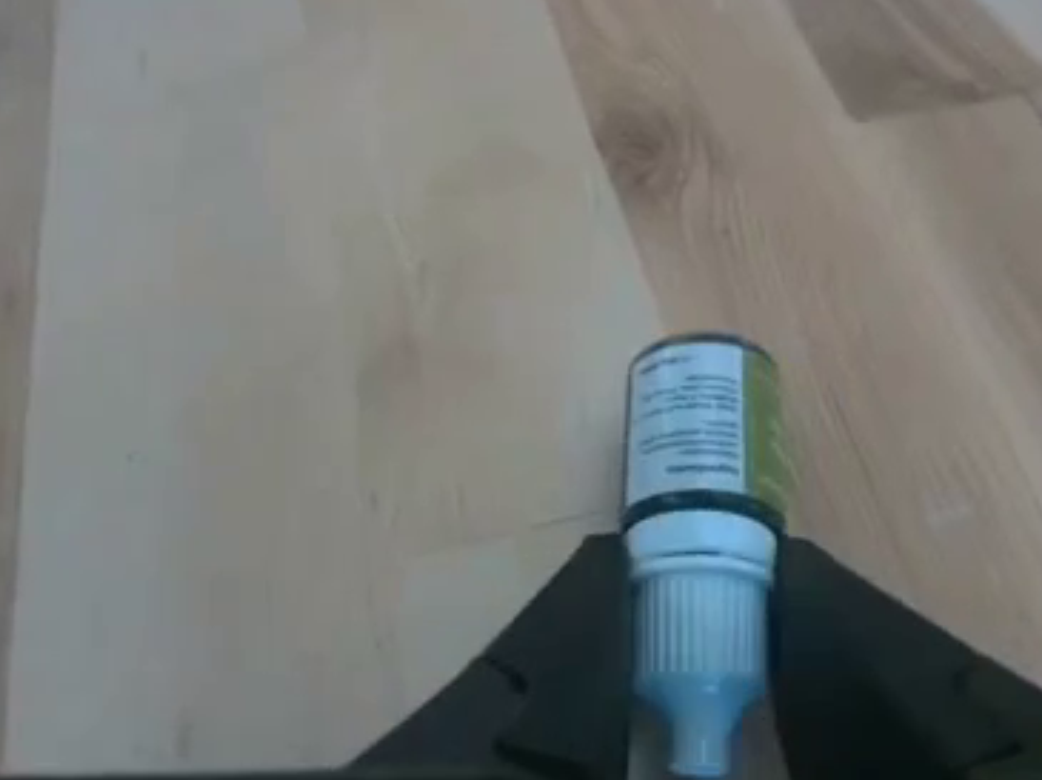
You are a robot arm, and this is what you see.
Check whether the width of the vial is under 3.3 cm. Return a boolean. true
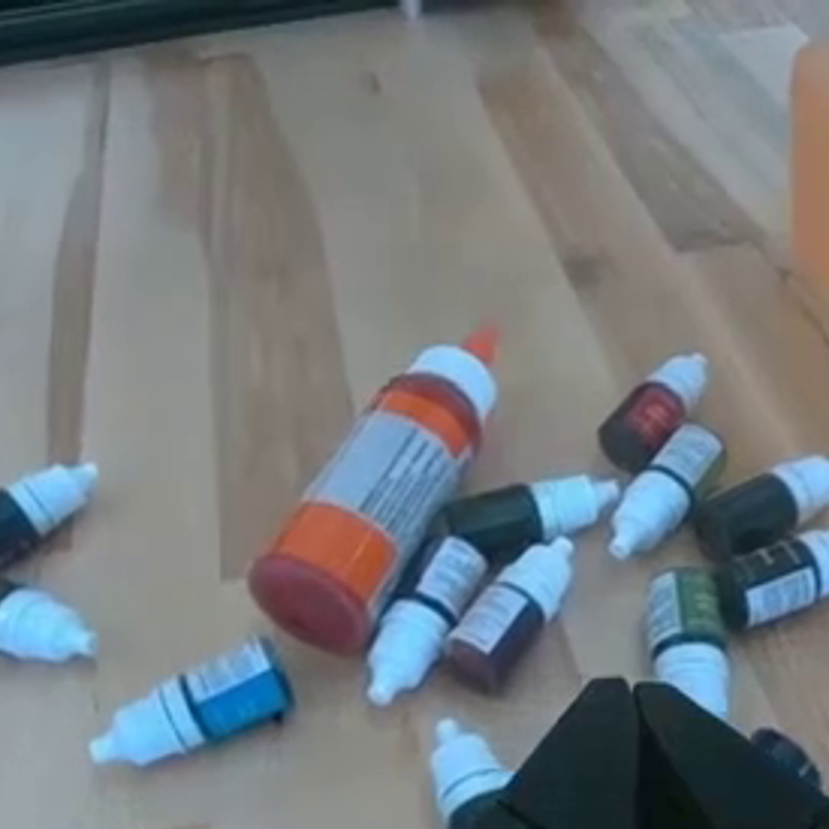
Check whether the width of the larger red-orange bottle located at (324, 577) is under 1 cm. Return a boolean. false
